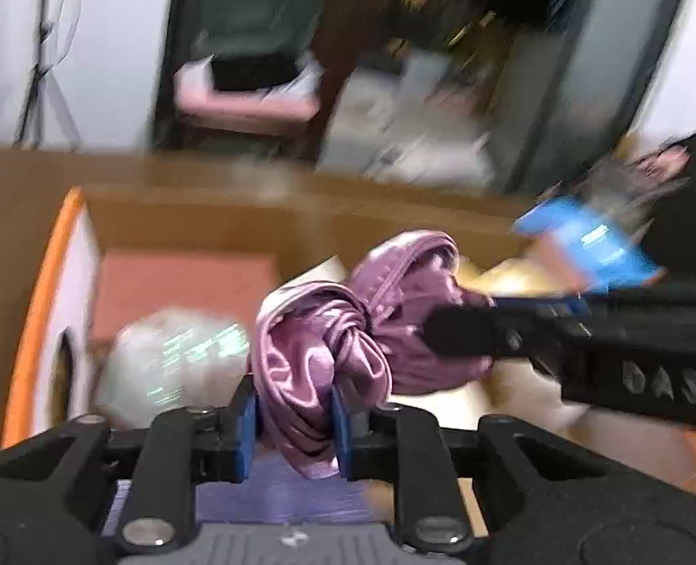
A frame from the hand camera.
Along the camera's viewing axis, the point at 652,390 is 9.2 centimeters out.
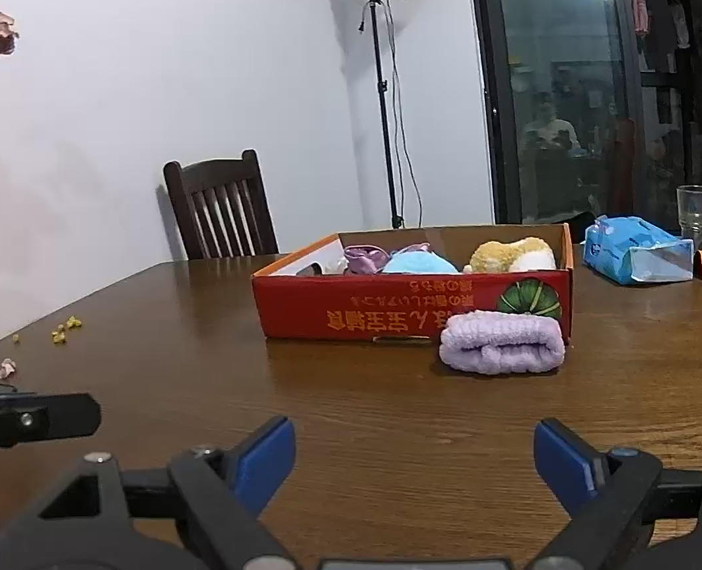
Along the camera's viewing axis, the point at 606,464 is 8.9 centimeters out.
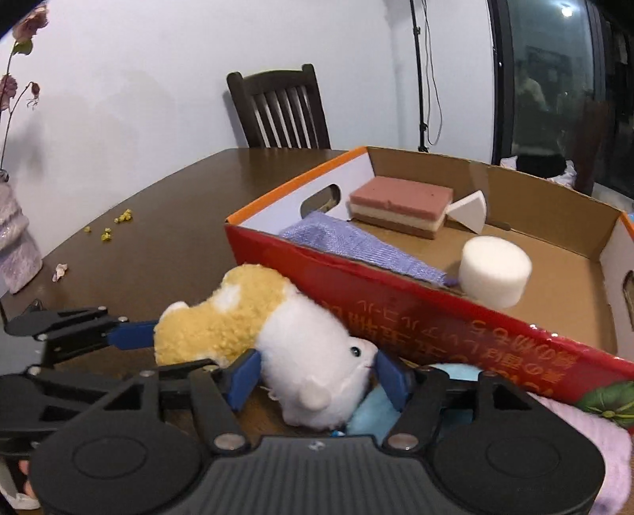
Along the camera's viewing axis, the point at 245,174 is 53.8 centimeters out.
